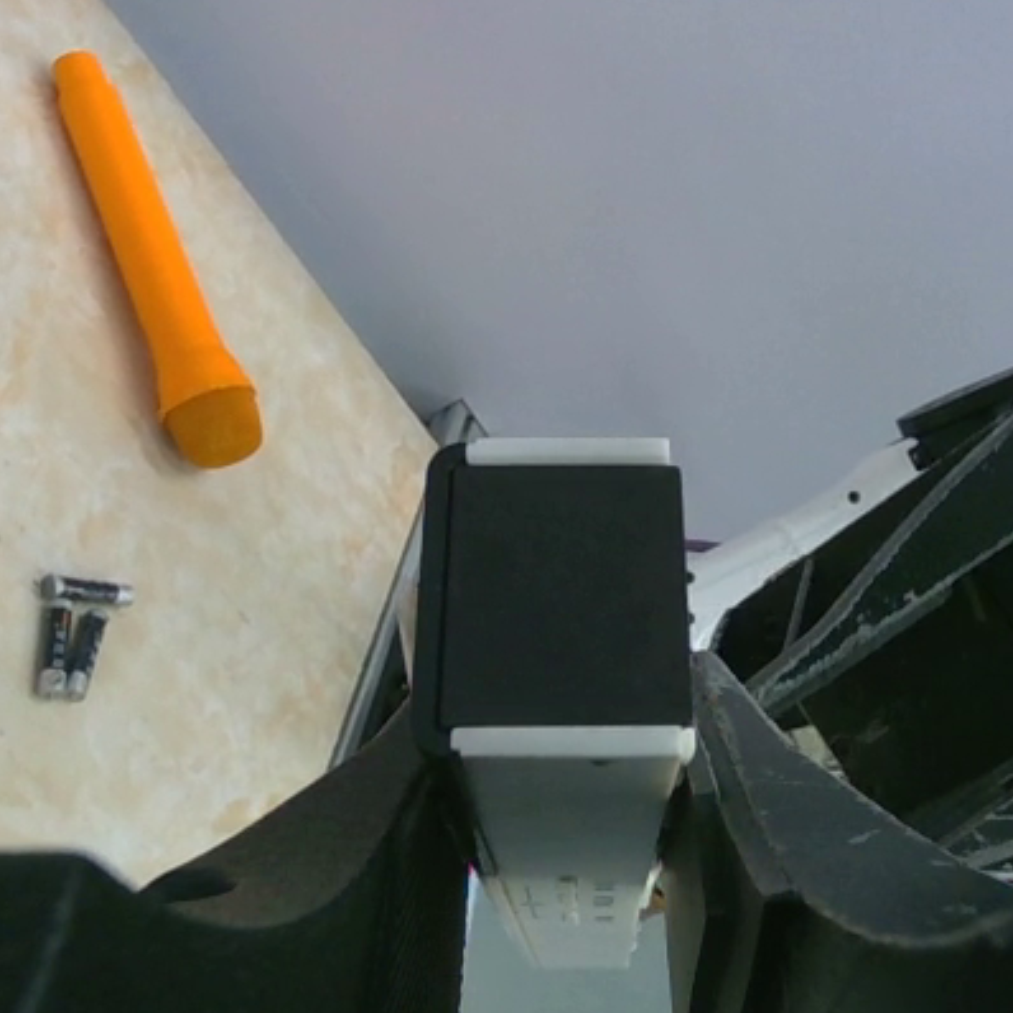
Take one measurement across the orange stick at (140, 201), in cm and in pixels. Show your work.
True span ≈ 23.6 cm
Endpoints: (91, 54), (228, 465)
Span in pixels = sqrt((228 - 91)^2 + (465 - 54)^2) = 433 px
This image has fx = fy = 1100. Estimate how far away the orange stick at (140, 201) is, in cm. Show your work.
Depth = focal length * true span / span in pixels = 1100 * 23.6 / 433 = 60.0 cm
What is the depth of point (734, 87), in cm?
71.8
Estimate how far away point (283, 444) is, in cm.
65.8
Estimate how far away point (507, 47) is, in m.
0.713
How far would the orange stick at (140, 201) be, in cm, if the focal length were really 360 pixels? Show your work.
Depth = focal length * true span / span in pixels = 360 * 23.6 / 433 = 19.6 cm
